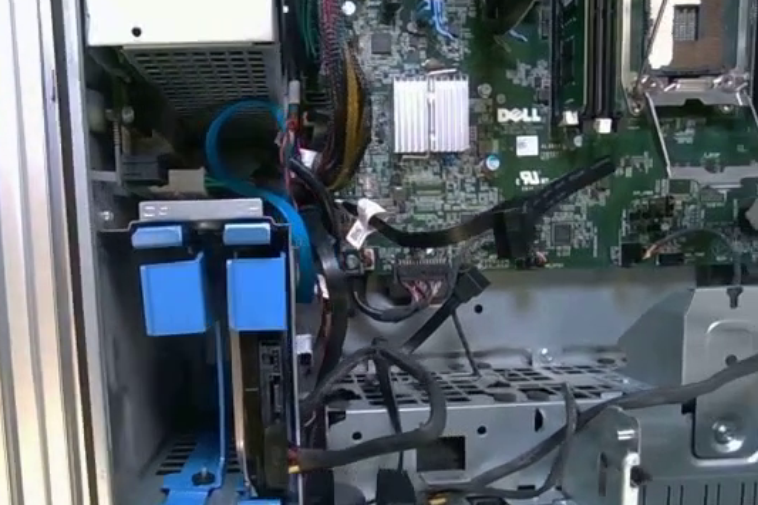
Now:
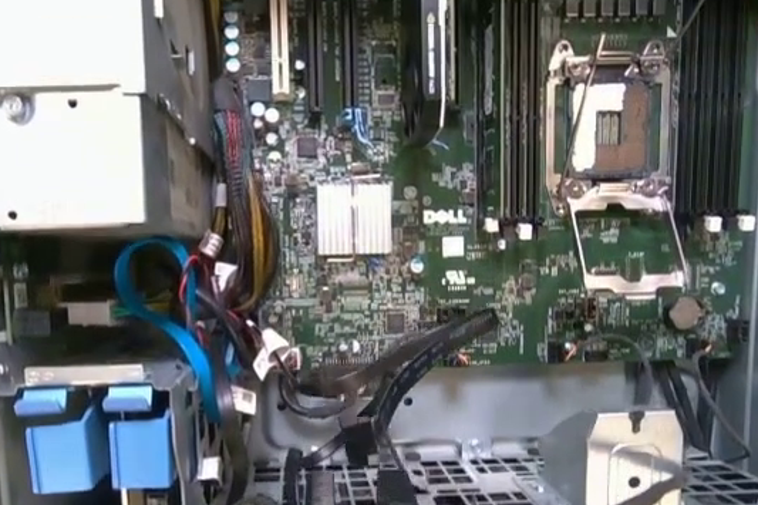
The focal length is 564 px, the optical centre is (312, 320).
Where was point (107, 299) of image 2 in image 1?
[200, 167]
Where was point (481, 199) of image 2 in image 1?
[556, 96]
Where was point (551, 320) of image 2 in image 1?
[625, 222]
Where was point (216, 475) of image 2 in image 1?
[310, 351]
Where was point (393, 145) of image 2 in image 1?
[467, 42]
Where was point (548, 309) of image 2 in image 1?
[622, 211]
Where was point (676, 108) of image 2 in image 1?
[755, 3]
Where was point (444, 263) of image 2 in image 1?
[518, 163]
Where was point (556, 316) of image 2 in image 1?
[631, 218]
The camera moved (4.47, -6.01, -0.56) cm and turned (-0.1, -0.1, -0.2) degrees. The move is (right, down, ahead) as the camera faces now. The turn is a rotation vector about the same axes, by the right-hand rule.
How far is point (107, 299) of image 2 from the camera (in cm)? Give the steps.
In image 1: (200, 167)
Lens distortion: small
Without the rotation = (200, 167) rotated by (0.1, 0.1, 0.2) degrees = (202, 166)
Disparity in y = 166 - 299 = -133 px
Pixels from centre = 166 - 320 = -154 px
Depth = (focal length * move down - pixels from centre * move ahead) / disparity = (564 * (-6.01) - (-154) * (-0.56)) / (-133) = (-3389.64 - 86.24) / (-133) = -3475.88 / (-133) = 26.1 cm
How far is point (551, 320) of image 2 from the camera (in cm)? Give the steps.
In image 1: (625, 222)
Lens distortion: small
Without the rotation = (625, 222) rotated by (0.1, 0.1, 0.2) degrees = (627, 222)
Disparity in y = 222 - 320 = -98 px
Pixels from centre = 222 - 320 = -98 px
Depth = (focal length * move down - pixels from centre * move ahead) / disparity = (564 * (-6.01) - (-98) * (-0.56)) / (-98) = (-3389.64 - 54.88) / (-98) = -3444.52 / (-98) = 35.1 cm
